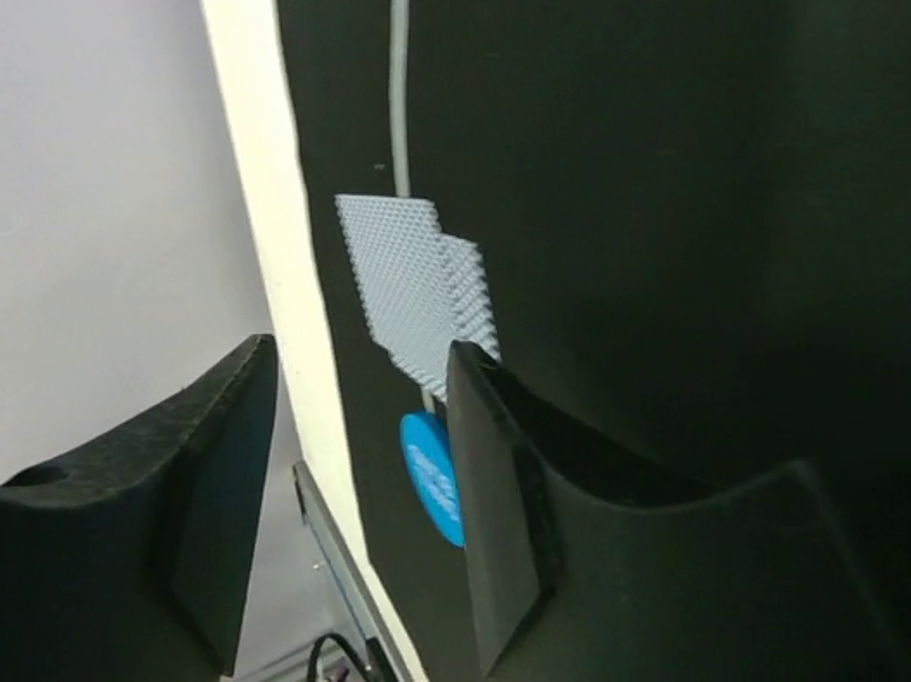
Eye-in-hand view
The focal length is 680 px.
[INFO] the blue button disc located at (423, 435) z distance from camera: 9.7 inches
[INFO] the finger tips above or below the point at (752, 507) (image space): above
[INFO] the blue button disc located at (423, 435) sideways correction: 0.8 inches right
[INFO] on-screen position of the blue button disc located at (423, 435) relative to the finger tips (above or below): below
